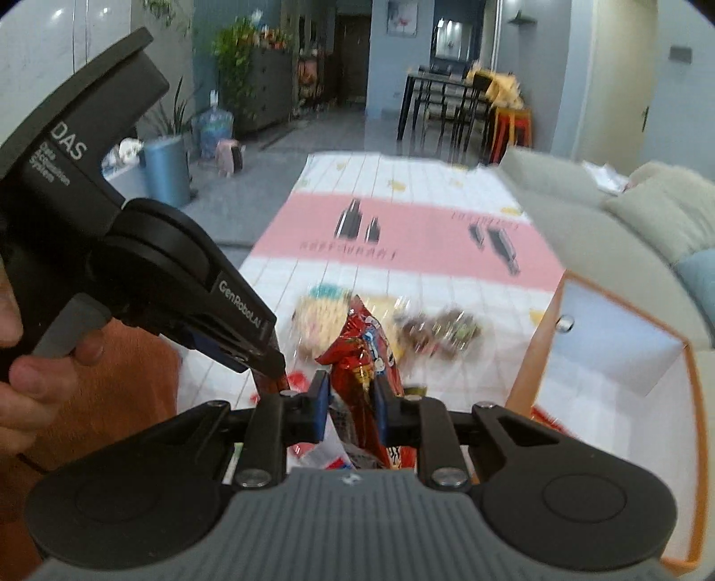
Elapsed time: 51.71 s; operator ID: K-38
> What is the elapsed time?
51.71 s
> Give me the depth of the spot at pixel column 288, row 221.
I'd say 63.0 cm.
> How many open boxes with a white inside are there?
There is one open box with a white inside.
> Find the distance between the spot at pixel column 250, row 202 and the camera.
About 167.8 cm from the camera.
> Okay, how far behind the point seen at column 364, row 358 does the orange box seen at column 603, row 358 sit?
Depth difference is 20.1 cm.
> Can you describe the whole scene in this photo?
A black gripper is reaching over a table covered with a white and pink cloth, where several packets are lying. An open box with a white inside stands on the right, next to a pale sofa. Behind the table is a room with plants, a water bottle and a tall dark table.
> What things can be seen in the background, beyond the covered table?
There are green plants, a large water bottle, a blue bin, a tall dark table with seating, and an orange stool.
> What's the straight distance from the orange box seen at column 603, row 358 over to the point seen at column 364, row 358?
The distance is about 38.3 cm.
